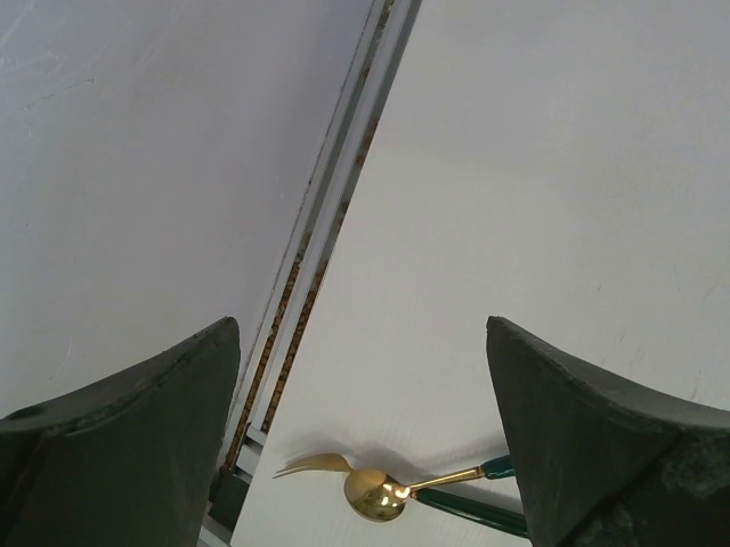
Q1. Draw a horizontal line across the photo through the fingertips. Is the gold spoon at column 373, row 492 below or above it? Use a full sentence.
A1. The gold spoon at column 373, row 492 appears below the fingertips in the photo.

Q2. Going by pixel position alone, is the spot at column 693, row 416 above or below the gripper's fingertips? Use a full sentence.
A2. The spot at column 693, row 416 appears below the gripper's fingertips in the picture.

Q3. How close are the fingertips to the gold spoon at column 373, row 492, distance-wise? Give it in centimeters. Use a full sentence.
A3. From the fingertips, the distance to the gold spoon at column 373, row 492 comes to 21.2 centimeters.

